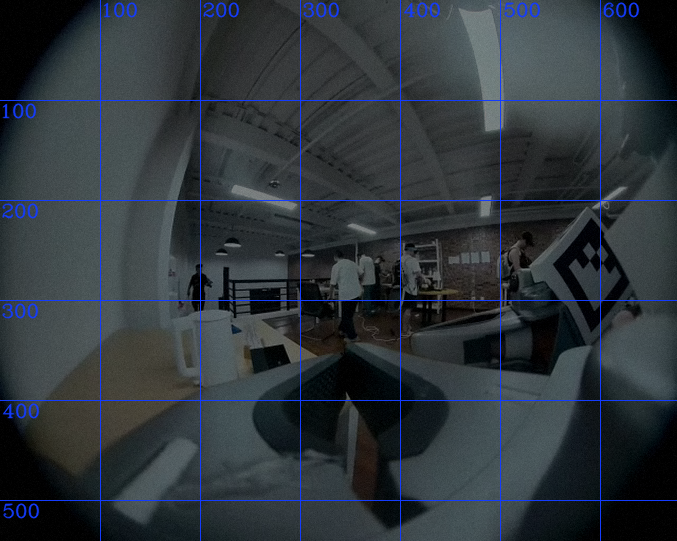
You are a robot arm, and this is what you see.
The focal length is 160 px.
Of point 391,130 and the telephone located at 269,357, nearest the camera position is the telephone located at 269,357.
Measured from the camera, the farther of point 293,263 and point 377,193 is point 293,263.
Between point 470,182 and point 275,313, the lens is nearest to point 470,182.
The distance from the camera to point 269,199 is 8.0 feet.
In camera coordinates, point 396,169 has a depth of 8.3 feet.
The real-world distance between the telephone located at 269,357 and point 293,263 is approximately 18.2 feet.
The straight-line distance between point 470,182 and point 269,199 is 13.0 feet.
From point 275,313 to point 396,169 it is 13.9 feet.
